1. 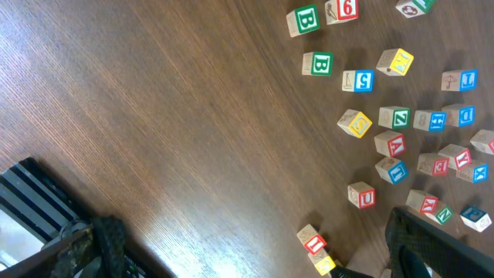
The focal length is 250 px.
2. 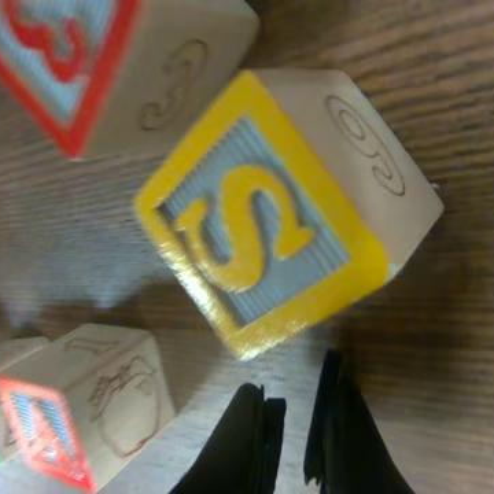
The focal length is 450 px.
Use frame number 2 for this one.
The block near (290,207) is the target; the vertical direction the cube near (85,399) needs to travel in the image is up.
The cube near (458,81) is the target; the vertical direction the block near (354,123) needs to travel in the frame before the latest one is up.
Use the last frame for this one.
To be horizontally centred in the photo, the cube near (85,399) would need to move right.
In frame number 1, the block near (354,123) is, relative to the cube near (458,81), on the left.
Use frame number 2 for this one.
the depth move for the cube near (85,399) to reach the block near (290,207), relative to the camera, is closer
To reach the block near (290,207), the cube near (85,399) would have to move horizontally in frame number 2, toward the right.
